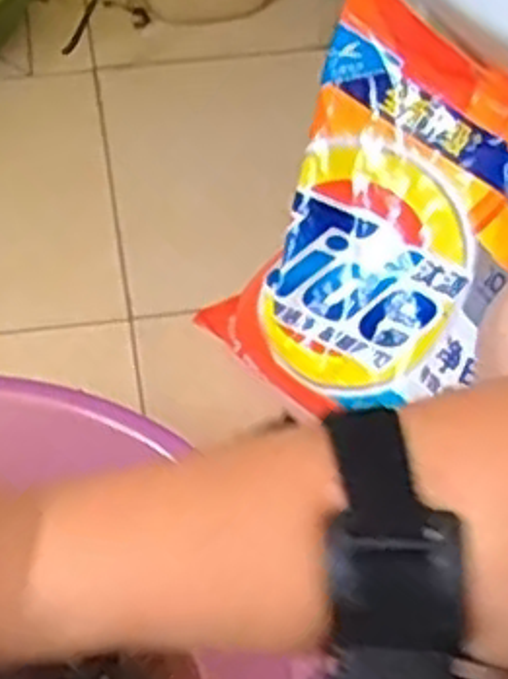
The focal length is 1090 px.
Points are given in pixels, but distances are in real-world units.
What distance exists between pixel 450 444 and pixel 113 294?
65.6 centimetres

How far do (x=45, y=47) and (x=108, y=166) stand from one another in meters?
0.184

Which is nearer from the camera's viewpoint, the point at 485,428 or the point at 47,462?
the point at 485,428

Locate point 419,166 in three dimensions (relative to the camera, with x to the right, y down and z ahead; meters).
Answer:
(0.114, -0.120, 0.769)

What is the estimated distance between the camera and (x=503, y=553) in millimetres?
282

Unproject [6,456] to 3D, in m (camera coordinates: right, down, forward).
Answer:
(-0.151, 0.071, 0.652)

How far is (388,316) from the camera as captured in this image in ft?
2.533

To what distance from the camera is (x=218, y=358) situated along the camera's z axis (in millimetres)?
872

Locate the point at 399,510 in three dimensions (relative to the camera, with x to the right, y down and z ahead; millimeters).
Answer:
(38, 45, 287)

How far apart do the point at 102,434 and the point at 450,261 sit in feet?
0.904

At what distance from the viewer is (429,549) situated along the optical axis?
28.3 cm

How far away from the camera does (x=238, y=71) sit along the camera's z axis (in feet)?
3.520

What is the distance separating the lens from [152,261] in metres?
0.946

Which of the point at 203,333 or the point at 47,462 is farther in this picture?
the point at 203,333

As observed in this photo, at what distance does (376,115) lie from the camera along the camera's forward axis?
780mm

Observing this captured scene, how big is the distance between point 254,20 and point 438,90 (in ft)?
1.270

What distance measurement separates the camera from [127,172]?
3.305ft

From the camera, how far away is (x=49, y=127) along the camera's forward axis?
3.412 ft

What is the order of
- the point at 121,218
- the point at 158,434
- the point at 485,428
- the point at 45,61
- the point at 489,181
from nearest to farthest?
the point at 485,428 < the point at 158,434 < the point at 489,181 < the point at 121,218 < the point at 45,61

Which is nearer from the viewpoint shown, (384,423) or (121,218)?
(384,423)

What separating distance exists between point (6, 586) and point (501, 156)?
0.537 meters

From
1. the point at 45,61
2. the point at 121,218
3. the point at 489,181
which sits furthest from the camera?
the point at 45,61
